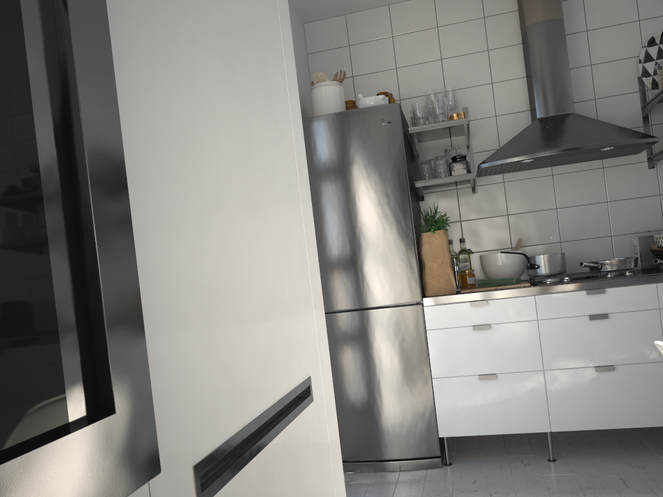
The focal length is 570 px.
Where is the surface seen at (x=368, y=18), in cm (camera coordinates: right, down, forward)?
(23, -153, 348)

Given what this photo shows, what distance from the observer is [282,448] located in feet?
2.74

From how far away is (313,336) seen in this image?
106 centimetres

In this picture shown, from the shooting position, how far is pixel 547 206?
10.7ft

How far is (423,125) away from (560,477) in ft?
5.96

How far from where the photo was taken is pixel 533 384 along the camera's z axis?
2.69 meters

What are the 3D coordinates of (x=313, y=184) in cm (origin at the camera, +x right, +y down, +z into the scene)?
(-9, -43, 289)

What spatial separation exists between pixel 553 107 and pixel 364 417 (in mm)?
1901

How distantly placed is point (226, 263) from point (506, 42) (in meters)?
3.11

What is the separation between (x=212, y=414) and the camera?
632 millimetres

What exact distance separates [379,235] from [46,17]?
242 cm

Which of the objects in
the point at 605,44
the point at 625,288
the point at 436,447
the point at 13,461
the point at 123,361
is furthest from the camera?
the point at 605,44

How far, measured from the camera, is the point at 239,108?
83cm

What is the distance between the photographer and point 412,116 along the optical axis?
3.17m

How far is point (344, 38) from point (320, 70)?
24 centimetres

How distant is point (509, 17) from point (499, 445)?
2401 millimetres

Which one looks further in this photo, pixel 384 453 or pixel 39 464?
pixel 384 453

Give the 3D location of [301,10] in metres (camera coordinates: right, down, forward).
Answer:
(-0.18, -1.54, 3.39)

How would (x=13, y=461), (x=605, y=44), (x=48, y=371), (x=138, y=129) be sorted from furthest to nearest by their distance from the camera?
(x=605, y=44)
(x=138, y=129)
(x=48, y=371)
(x=13, y=461)

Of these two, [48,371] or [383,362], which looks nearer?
[48,371]

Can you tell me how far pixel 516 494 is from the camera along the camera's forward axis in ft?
7.88

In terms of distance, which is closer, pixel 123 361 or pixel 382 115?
pixel 123 361

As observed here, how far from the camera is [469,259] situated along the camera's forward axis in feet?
10.7
